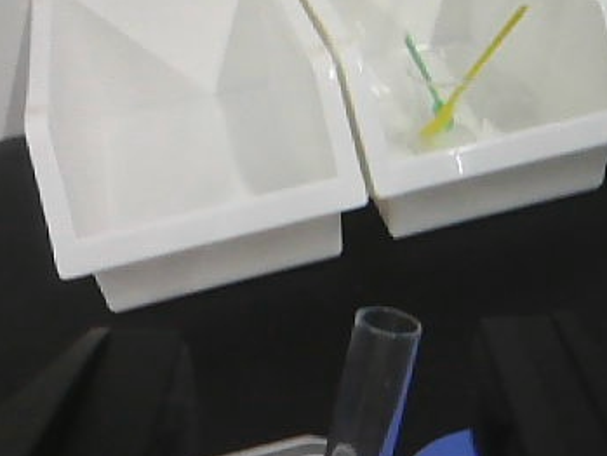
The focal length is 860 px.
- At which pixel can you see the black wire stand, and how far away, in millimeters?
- no black wire stand in view
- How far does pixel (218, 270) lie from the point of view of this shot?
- 469 millimetres
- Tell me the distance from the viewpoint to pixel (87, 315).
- 480 millimetres
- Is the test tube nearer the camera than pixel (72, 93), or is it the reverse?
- the test tube
